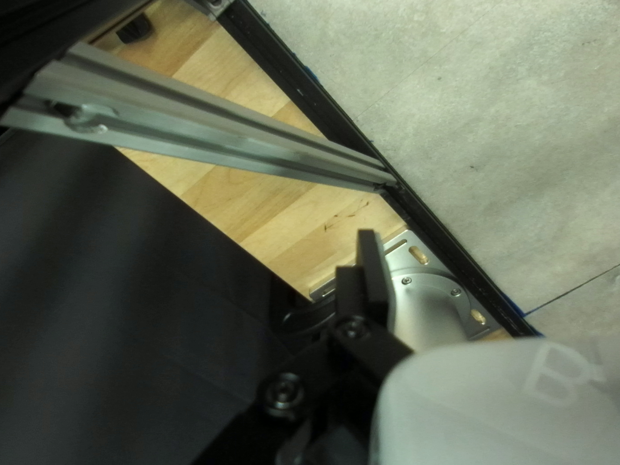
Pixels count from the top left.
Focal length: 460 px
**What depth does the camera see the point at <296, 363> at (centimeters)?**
10.5

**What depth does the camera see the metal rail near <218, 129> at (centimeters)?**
16.8

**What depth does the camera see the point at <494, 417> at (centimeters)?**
6.8

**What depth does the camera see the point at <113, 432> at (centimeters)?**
38.6

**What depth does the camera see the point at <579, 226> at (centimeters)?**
43.8

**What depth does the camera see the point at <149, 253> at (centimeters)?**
46.7

